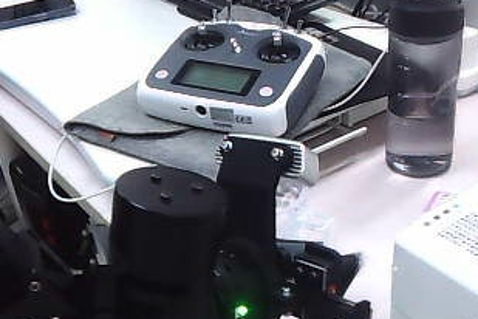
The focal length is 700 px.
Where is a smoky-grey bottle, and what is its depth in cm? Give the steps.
Pixel: (421, 75)
Opposite edges: (388, 67), (457, 72)
Apparent size = √((457 − 388)² + (72 − 67)²) = 69 px
Real size ≈ 6.7 cm
Depth = focal length × real size / apparent size = 700 × 6.7 / 69 = 68.0 cm
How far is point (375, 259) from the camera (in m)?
0.640
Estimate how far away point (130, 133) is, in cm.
72.1
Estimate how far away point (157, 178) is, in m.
0.394
